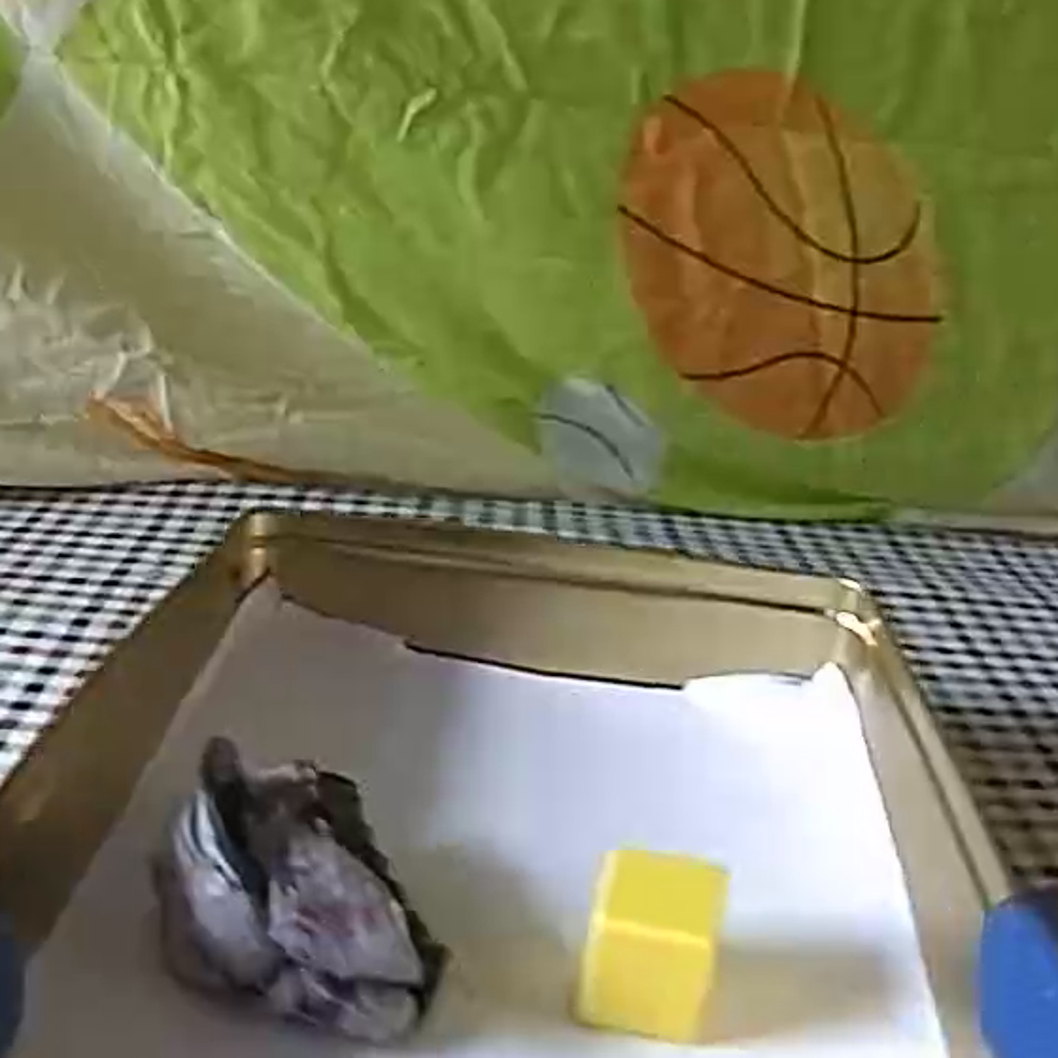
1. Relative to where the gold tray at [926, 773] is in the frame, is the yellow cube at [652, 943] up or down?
down
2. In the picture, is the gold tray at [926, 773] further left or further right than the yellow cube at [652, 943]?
right
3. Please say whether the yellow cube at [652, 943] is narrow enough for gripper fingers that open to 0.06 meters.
yes
